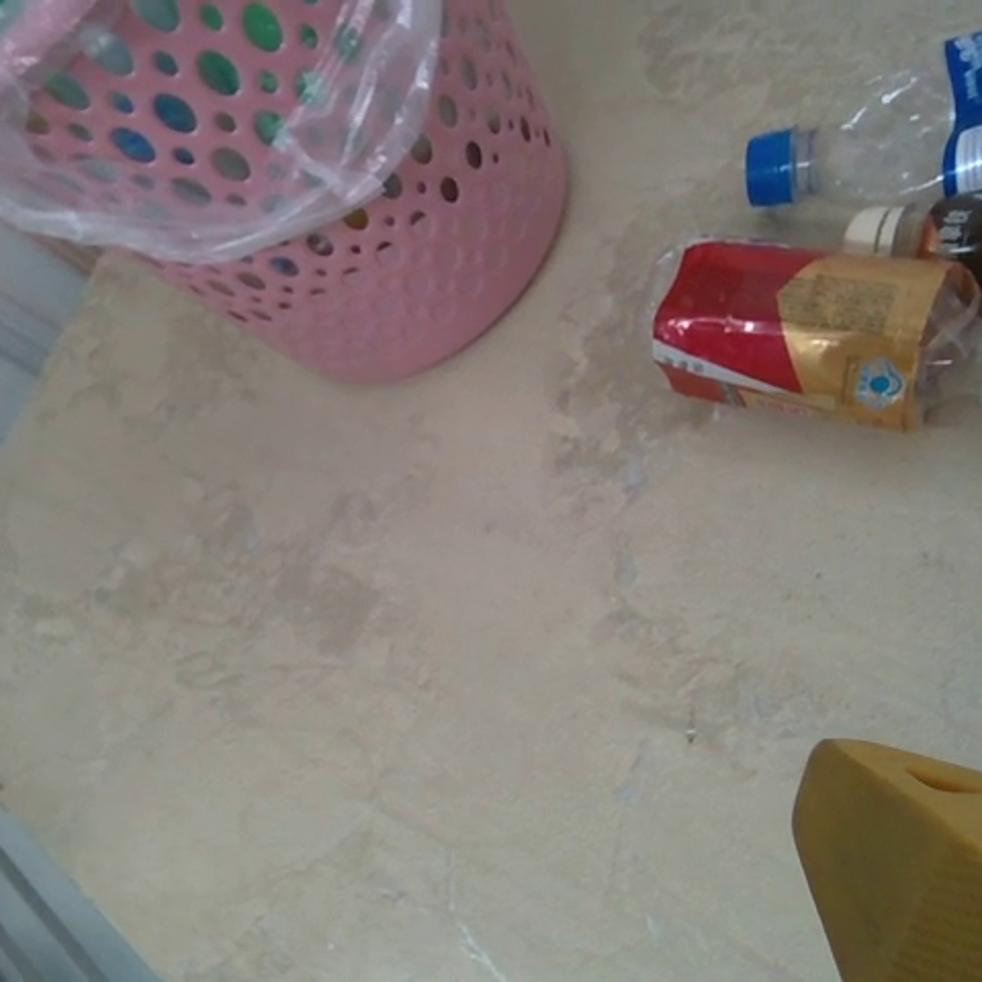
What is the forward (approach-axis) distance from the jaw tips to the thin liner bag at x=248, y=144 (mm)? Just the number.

238

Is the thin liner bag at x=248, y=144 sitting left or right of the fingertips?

left

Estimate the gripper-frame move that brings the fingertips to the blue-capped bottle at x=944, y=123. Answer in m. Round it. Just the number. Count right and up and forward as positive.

(0.21, 0.06, 0.26)

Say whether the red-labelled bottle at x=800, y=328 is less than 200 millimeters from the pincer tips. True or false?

False.

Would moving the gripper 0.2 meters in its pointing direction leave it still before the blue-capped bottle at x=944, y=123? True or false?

True.

